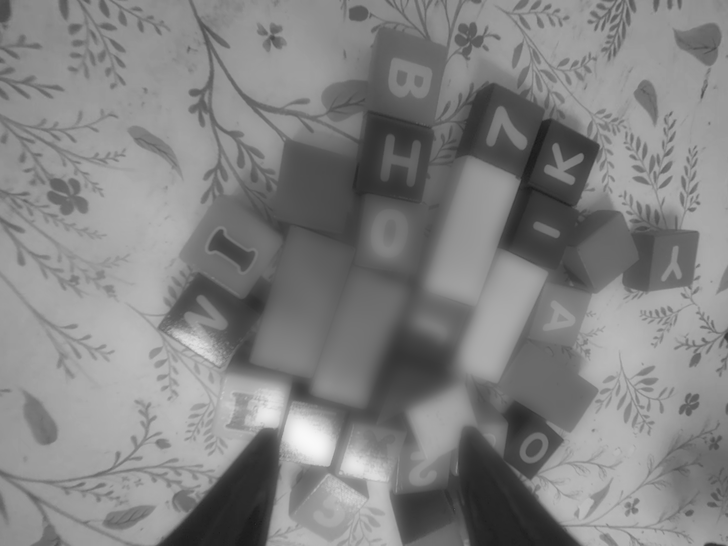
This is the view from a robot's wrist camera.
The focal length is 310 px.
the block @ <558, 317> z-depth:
0.159 m
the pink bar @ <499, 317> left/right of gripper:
Right
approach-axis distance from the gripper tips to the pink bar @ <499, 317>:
0.065 m
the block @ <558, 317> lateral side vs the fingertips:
Right
